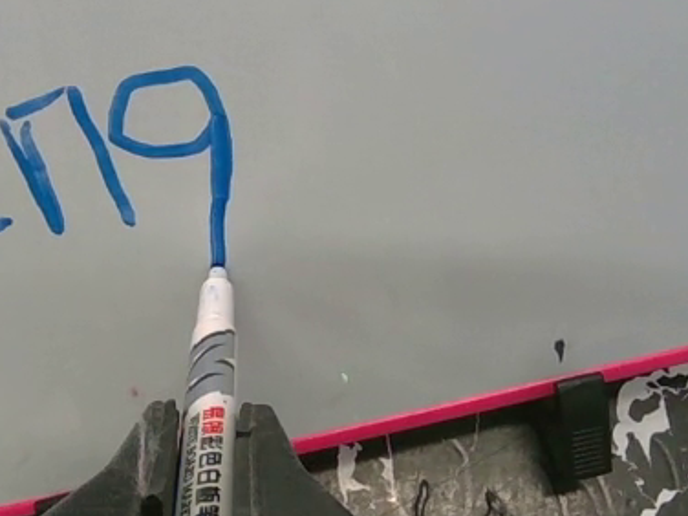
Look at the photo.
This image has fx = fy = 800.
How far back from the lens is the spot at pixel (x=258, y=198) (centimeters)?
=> 18.7
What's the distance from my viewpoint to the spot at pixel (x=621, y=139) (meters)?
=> 0.196
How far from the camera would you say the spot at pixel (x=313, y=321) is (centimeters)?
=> 20.6
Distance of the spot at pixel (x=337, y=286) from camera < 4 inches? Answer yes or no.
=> no
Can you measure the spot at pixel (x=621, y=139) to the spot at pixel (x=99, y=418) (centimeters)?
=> 15.0
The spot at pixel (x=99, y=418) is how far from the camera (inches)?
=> 8.3
